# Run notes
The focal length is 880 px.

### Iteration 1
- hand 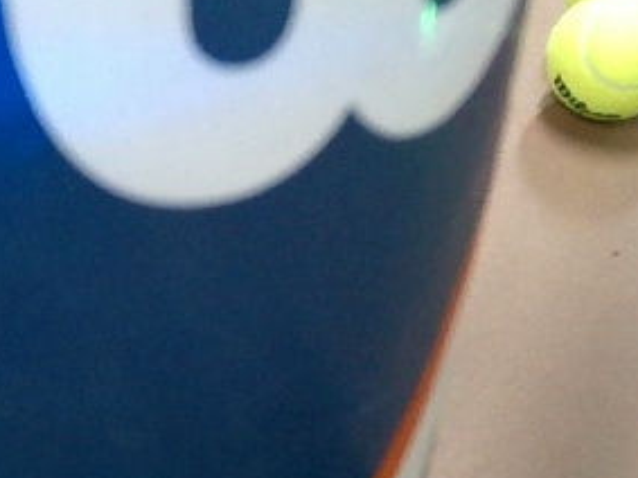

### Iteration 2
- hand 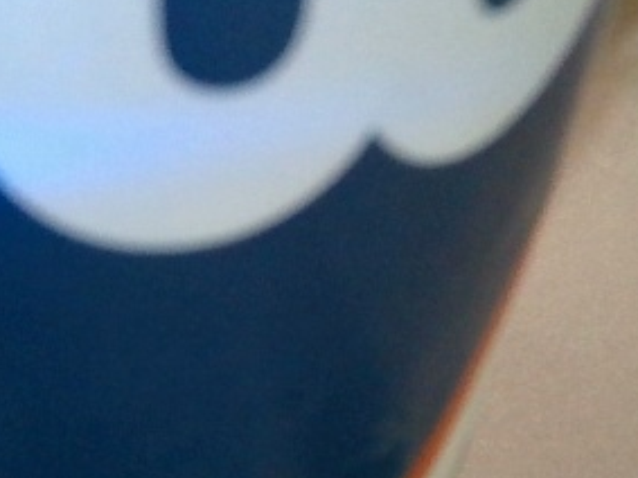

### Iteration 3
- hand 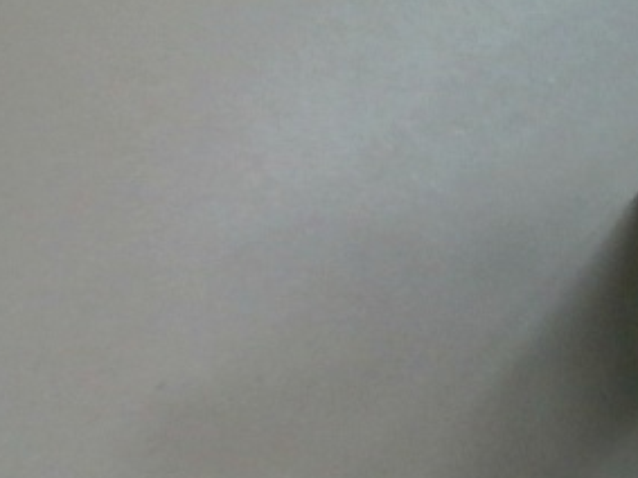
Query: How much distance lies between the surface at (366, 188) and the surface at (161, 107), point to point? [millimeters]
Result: 100 mm.
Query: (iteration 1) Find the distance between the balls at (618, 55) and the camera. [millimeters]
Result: 469 mm.
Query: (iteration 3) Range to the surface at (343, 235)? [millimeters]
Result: 399 mm.
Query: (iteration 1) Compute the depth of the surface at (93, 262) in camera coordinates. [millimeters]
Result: 47 mm.
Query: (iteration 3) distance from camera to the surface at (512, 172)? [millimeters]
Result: 426 mm.
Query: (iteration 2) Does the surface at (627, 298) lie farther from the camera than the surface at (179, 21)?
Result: Yep.
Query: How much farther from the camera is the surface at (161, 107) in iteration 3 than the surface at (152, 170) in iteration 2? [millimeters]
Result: 344 mm.
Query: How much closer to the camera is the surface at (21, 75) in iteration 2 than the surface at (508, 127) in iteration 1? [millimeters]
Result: 460 mm.
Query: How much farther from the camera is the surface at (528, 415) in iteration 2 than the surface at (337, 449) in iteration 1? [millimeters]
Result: 167 mm.
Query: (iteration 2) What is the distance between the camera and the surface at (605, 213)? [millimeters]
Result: 299 mm.
